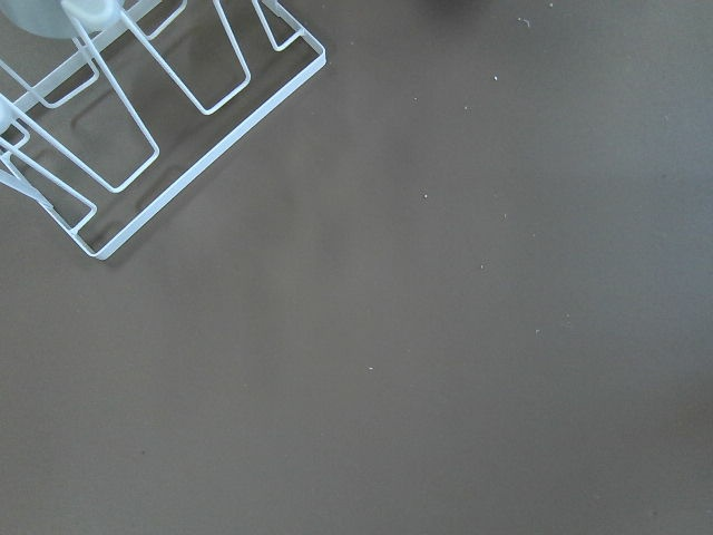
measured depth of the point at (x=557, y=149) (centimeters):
39
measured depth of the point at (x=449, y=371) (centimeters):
36
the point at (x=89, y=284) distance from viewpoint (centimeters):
37
